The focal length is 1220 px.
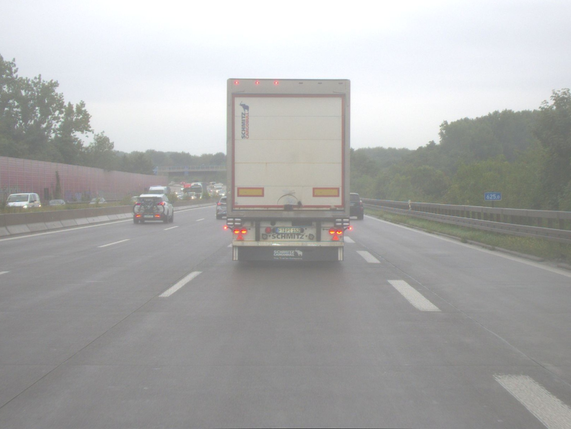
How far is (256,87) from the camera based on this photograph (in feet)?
80.8

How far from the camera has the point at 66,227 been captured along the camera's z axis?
50.7m

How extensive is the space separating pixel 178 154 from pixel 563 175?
2952 cm

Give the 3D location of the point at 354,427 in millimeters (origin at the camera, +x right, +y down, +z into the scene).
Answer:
(455, 1397, 8085)

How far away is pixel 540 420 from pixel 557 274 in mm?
15941

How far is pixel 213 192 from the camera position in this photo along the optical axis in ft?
80.8

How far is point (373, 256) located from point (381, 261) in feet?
8.05

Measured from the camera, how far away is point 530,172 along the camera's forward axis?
61572 millimetres

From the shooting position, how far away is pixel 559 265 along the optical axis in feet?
86.7

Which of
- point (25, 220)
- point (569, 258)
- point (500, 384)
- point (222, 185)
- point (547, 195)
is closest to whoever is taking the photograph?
point (500, 384)

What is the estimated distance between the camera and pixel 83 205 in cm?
6135

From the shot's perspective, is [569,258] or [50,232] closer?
[569,258]

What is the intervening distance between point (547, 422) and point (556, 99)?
44216 mm

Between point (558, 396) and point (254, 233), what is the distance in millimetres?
15684

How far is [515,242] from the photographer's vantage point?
34953 mm

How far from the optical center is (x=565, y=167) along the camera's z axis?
51.0m

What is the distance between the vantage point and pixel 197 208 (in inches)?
971

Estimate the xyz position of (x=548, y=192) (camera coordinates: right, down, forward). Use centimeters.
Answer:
(1128, -96, 5236)

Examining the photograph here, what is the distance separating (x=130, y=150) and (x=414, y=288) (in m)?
7.17

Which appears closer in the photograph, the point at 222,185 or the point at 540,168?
the point at 222,185

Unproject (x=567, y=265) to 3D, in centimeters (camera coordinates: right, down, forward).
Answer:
(612, 111, 2641)

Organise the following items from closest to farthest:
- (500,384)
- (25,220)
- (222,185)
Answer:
(500,384) → (222,185) → (25,220)
